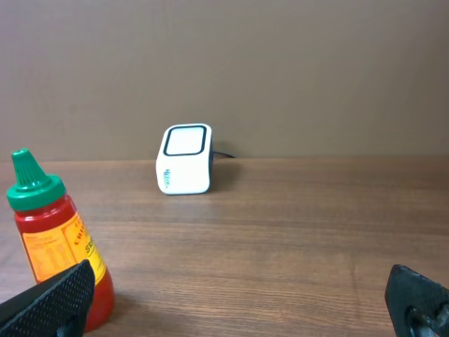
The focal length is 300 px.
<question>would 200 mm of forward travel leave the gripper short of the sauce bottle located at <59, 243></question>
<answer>Nope</answer>
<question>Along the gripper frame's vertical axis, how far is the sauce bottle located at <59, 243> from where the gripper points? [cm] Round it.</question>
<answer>10 cm down</answer>
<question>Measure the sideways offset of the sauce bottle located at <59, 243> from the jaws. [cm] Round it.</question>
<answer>16 cm to the left</answer>
